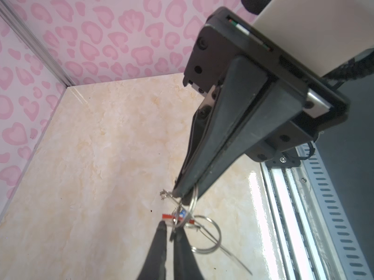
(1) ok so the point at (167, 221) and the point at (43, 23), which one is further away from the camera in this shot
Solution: The point at (43, 23).
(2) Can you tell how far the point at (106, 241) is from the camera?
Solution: 34.8 centimetres.
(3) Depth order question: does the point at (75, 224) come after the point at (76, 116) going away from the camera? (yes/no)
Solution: No.
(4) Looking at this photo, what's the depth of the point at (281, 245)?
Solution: 33.3 centimetres.
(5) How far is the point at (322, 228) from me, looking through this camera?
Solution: 34.3 centimetres.
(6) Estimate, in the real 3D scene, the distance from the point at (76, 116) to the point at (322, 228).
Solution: 74.5 centimetres.
